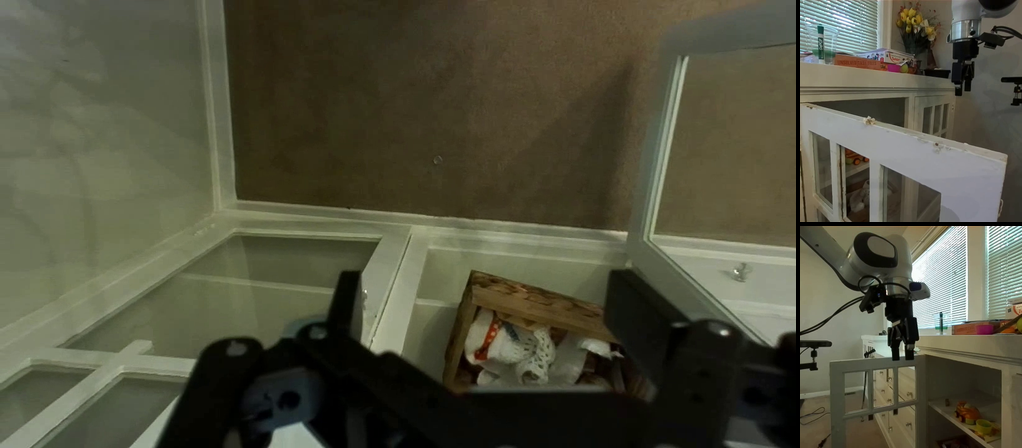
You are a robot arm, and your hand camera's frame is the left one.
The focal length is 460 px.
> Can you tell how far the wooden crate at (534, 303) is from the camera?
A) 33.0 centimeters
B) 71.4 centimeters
B
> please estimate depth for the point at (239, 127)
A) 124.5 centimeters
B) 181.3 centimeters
A
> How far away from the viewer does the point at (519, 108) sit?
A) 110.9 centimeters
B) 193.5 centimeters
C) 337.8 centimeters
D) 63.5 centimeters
A
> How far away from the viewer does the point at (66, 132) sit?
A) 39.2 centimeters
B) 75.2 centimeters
B
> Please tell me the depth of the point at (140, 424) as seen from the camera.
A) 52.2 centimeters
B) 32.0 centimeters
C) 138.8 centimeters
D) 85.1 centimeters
A
